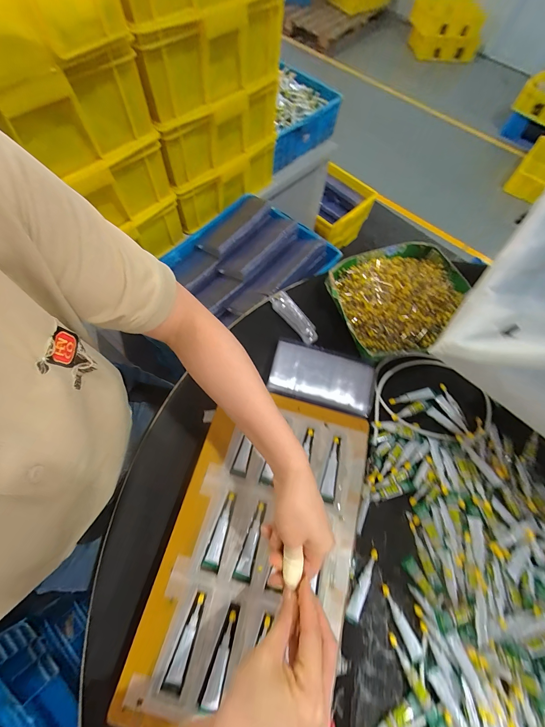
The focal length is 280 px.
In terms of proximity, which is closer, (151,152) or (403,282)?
(403,282)

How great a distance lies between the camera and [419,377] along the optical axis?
486 millimetres

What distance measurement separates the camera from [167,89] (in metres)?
0.527

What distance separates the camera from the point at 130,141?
1.758 ft

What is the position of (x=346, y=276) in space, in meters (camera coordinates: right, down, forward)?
(0.141, -0.166, 0.532)

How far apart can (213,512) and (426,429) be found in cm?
34.7

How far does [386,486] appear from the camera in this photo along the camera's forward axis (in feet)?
1.361

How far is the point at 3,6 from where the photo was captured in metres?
0.332

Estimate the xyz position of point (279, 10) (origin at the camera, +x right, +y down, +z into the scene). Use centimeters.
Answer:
(1.3, -69.5, 54.9)

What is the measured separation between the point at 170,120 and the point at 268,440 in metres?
0.669

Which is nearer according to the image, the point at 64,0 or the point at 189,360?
the point at 189,360

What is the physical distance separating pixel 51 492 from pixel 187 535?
0.191 m

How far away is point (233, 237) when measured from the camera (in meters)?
0.751

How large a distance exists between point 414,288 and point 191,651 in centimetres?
59.5

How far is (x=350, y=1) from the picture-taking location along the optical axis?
1.232 m

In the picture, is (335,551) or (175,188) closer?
(335,551)

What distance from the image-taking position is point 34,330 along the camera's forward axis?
7.15 inches

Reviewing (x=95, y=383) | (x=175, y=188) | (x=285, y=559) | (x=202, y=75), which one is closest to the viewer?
(x=95, y=383)

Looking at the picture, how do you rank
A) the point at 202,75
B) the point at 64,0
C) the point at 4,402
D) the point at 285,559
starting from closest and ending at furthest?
1. the point at 4,402
2. the point at 285,559
3. the point at 64,0
4. the point at 202,75

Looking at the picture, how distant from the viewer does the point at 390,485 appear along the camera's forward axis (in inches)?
16.37

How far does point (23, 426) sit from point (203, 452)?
23.2 centimetres

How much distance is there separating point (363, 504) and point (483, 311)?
29.2 centimetres

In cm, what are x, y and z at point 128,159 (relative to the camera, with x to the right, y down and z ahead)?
(-28.6, -40.4, 55.3)
